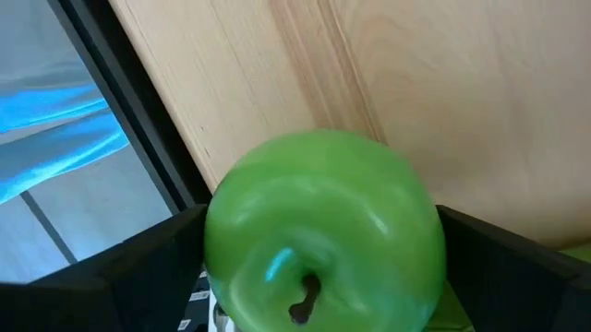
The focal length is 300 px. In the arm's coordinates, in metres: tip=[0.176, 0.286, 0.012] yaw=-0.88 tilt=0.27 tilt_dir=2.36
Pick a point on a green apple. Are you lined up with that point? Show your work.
Green apple: at (319, 231)
Spot straight below the gripper: (322, 214)
Error right in the picture ≈ 0.004 m
Error up in the picture ≈ 0.015 m (measured in the arm's xy plane; from this camera angle, the point appears below the landing spot)
Picture right, in the arm's axes = (cos(yaw), sin(yaw)) = (cos(-0.88), sin(-0.88)) = (0.637, -0.771)
Picture up, in the arm's axes = (-sin(yaw), cos(yaw)) = (0.771, 0.637)
Move = error right * picture right + error up * picture up = 0.004 * (0.637, -0.771) + 0.015 * (0.771, 0.637) = (0.014, 0.006) m
Goal = tip + move = (0.176, 0.286) + (0.014, 0.006) = (0.190, 0.292) m
Distance to move = sqrt(0.014^2 + 0.006^2) = 0.015 m
Lined up (within 0.02 m)? 0.015 < 0.02, so yes
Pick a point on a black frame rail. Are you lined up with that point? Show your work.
Black frame rail: at (139, 121)
Spot straight below the gripper: (322, 214)
Error right in the picture ≈ -0.087 m
Error up in the picture ≈ 0.025 m
Picture right, in the arm's axes = (cos(yaw), sin(yaw)) = (cos(-0.88), sin(-0.88)) = (0.637, -0.771)
Picture up, in the arm's axes = (-sin(yaw), cos(yaw)) = (0.771, 0.637)
Move = error right * picture right + error up * picture up = -0.087 * (0.637, -0.771) + 0.025 * (0.771, 0.637) = (-0.036, 0.083) m
Goal = tip + move = (0.176, 0.286) + (-0.036, 0.083) = (0.140, 0.369) m
Distance to move = sqrt((-0.036)^2 + 0.083^2) = 0.090 m
Lined up (within 0.02 m)? 0.090 >= 0.02, so no
